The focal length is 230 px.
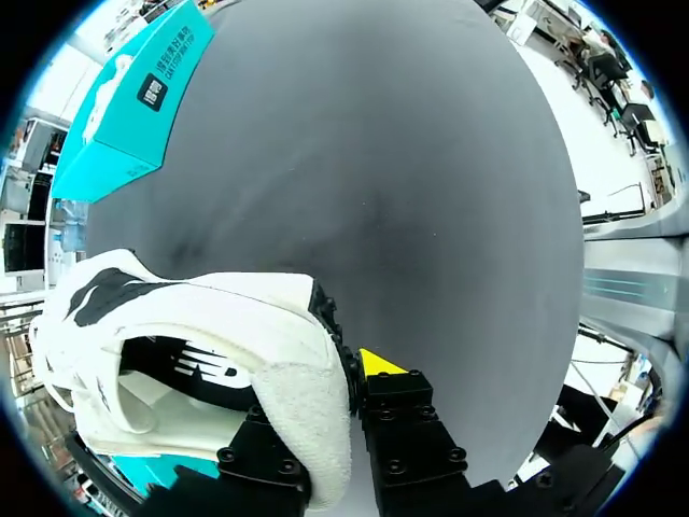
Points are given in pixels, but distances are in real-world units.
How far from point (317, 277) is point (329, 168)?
11.5 centimetres

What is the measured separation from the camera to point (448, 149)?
218mm

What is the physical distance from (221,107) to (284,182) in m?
0.17

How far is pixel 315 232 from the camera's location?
22.9 centimetres

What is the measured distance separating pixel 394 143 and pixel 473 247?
0.14 metres

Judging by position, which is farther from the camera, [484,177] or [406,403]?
[484,177]

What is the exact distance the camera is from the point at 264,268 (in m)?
0.23

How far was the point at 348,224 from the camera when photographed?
0.23m

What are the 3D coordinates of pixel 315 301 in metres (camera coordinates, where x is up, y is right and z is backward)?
(-0.021, -0.015, -0.126)

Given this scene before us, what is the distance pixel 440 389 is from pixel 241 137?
393mm

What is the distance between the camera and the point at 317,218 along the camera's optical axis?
228 mm

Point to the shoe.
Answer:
(205, 357)

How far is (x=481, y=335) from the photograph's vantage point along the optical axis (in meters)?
0.22

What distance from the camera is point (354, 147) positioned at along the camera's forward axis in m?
0.22

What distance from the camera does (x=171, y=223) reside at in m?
0.24

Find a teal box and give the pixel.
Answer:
[129, 98]

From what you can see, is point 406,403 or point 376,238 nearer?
point 406,403

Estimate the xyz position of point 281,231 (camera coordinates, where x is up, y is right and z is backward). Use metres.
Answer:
(0.034, -0.064, -0.230)
